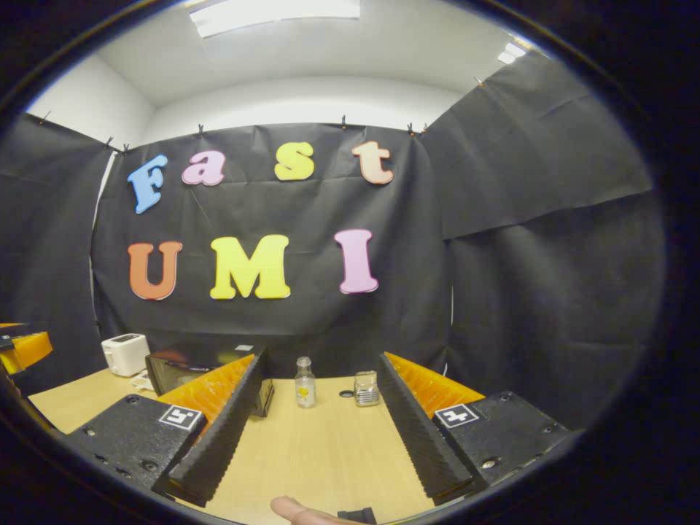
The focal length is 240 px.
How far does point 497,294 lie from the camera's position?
2.609ft

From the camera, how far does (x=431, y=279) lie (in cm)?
109.6

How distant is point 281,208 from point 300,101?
917 millimetres

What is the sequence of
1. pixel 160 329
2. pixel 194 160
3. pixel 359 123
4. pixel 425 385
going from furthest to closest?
pixel 359 123, pixel 194 160, pixel 160 329, pixel 425 385

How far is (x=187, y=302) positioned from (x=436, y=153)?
153.3 cm

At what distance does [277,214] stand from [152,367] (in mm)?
877

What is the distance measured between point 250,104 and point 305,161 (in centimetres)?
66.9

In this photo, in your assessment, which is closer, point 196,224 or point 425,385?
point 425,385

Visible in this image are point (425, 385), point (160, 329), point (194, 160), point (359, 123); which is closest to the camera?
point (425, 385)

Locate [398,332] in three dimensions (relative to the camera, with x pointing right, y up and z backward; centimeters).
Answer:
(23.6, -36.5, -104.6)

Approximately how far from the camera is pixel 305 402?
56.9 cm

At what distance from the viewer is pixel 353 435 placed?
16.98 inches

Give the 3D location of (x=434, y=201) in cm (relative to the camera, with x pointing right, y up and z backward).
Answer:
(45.6, 36.2, -115.7)

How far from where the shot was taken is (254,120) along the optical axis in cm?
104.7

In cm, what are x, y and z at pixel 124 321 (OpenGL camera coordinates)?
(-108.2, -33.2, -70.3)

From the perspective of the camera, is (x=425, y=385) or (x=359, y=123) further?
(x=359, y=123)

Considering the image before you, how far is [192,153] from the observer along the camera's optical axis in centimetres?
91.7

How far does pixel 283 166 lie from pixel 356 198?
0.406 meters

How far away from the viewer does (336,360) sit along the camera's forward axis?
3.159ft

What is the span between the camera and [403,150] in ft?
3.872

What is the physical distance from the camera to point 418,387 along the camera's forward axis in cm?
10.8

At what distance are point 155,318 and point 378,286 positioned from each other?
1068 millimetres

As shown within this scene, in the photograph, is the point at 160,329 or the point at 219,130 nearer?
the point at 160,329
